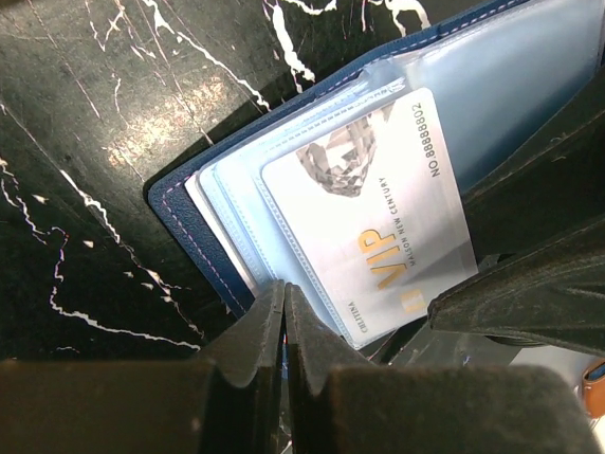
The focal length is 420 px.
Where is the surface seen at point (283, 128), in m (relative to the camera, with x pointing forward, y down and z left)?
(0.122, -0.029, 0.006)

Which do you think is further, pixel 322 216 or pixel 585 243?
pixel 322 216

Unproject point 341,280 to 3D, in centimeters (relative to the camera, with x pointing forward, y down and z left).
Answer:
(14.7, 1.9, -1.4)

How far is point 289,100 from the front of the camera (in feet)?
0.451

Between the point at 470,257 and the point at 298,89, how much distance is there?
0.279ft

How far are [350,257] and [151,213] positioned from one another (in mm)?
66

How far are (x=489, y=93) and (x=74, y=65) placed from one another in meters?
0.120

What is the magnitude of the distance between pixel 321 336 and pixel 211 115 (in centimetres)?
7.2

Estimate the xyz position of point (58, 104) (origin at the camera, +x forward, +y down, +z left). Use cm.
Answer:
(9.9, -3.0, 5.9)

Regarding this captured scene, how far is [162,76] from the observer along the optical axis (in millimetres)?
111

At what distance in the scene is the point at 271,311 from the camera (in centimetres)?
10.9

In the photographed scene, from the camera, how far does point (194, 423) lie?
0.099 ft

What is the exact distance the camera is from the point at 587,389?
498 mm

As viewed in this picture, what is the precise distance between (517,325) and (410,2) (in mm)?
120

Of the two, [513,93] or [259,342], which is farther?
[513,93]

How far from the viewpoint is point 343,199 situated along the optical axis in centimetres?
13.0

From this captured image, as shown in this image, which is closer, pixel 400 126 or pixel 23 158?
pixel 23 158

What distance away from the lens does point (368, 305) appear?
0.512 feet

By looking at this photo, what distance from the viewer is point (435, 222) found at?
14.1 centimetres

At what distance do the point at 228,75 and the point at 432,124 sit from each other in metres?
0.062

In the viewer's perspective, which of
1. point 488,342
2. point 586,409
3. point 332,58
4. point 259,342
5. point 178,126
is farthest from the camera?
point 586,409

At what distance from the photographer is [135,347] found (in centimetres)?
13.0

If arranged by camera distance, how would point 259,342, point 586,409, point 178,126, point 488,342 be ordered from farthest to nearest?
point 586,409 > point 488,342 > point 178,126 > point 259,342
